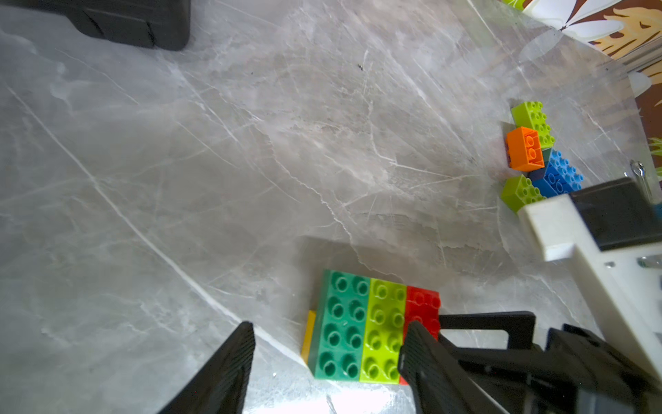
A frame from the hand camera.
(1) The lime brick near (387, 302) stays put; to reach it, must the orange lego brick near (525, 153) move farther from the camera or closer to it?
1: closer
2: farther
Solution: 1: closer
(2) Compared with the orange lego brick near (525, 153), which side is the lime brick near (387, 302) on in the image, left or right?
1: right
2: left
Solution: 2: left
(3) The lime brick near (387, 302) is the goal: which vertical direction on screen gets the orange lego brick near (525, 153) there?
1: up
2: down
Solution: 2: down
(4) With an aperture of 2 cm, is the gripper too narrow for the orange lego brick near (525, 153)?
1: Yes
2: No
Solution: 1: Yes
